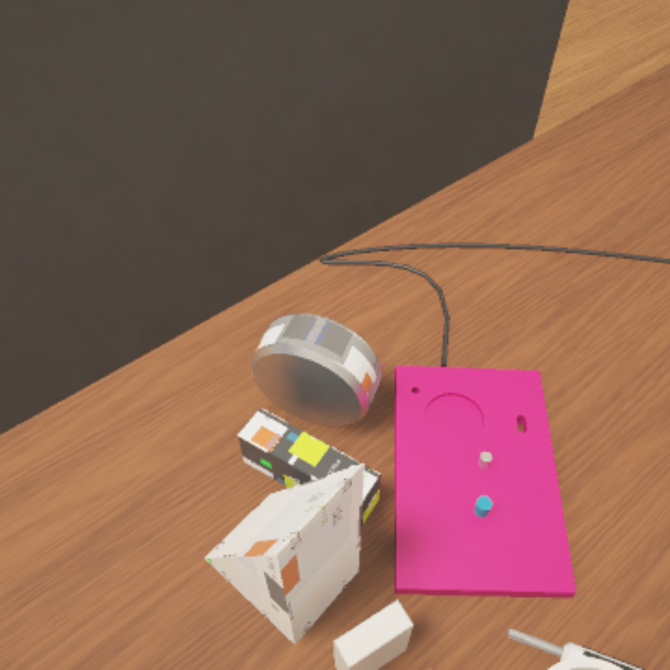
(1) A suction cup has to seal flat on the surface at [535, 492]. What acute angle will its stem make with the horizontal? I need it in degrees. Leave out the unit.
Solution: 90
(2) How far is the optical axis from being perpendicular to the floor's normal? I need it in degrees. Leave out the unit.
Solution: 52
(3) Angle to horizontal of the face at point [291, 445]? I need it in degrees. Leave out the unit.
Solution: 0
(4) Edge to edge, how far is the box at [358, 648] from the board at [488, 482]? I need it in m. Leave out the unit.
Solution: 0.019
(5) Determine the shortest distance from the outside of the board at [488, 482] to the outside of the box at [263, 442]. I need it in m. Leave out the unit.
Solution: 0.011
